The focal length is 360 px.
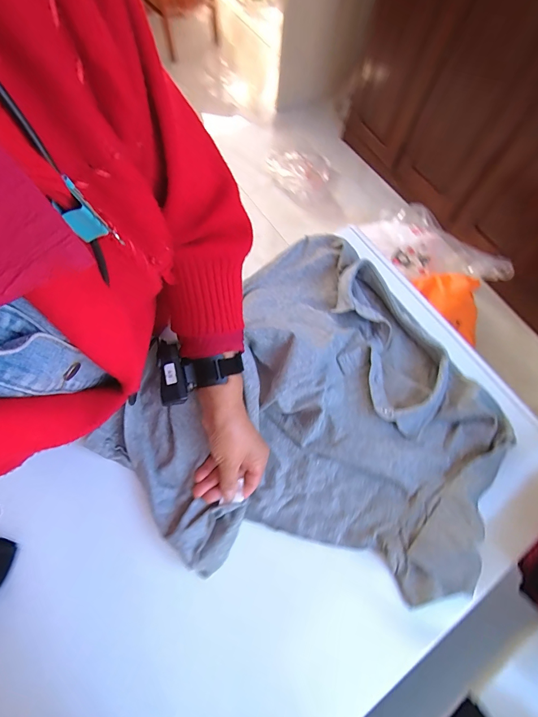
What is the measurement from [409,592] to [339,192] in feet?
5.42

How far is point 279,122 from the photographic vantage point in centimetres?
182.4

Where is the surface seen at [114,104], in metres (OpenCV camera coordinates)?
(-0.087, -0.144, 0.201)

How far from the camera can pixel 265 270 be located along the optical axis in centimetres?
60.5

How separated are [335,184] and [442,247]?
0.62m

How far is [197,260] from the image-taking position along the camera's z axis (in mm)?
371

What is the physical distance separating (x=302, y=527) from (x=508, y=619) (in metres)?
0.33

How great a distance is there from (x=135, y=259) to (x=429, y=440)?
45.2cm

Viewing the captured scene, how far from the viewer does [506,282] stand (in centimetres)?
151.6

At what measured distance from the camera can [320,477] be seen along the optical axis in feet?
1.59

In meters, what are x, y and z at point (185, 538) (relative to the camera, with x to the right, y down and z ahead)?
(-0.098, 0.212, 0.419)

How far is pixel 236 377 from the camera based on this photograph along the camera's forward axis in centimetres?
41.7

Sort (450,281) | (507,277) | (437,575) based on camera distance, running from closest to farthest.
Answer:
(437,575) → (450,281) → (507,277)

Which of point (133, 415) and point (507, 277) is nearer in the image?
point (133, 415)

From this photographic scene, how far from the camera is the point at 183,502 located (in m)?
0.45

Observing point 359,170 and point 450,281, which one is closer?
point 450,281

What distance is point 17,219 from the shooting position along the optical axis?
5.92 inches

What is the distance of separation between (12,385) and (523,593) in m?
0.67

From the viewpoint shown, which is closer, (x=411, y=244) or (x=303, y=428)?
(x=303, y=428)

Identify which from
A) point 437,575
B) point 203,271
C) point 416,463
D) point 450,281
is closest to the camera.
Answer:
point 203,271

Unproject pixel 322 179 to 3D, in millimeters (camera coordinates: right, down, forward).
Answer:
(259, -857, 1703)

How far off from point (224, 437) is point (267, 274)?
0.30 metres

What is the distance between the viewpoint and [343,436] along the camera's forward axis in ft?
1.63
